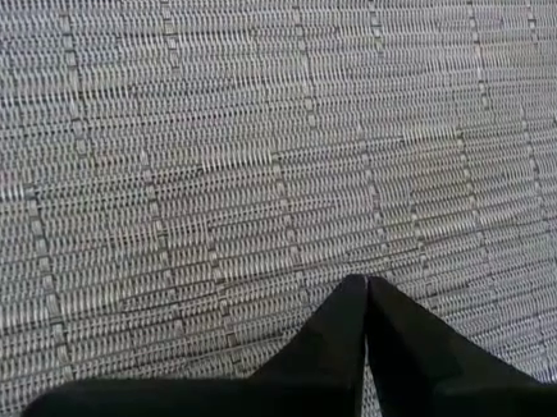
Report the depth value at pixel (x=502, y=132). 0.112 m.
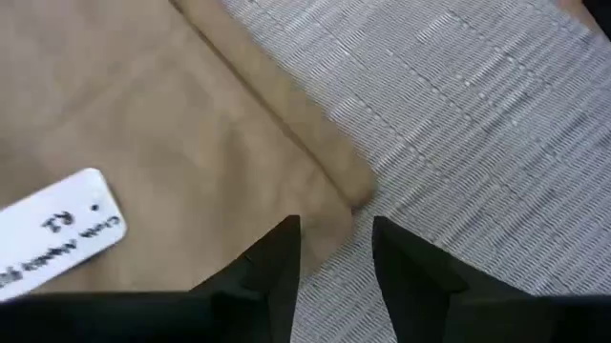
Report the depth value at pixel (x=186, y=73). 0.137 m.
